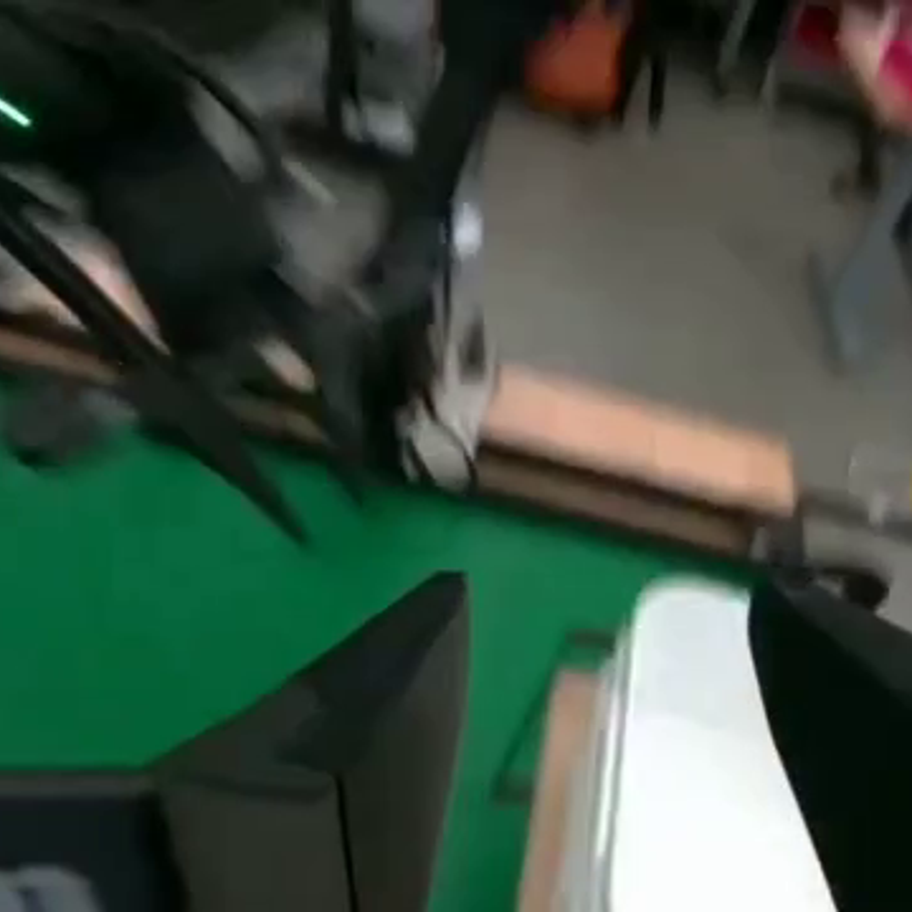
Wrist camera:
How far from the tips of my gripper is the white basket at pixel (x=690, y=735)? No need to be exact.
Around 0.28 metres, I'd say.
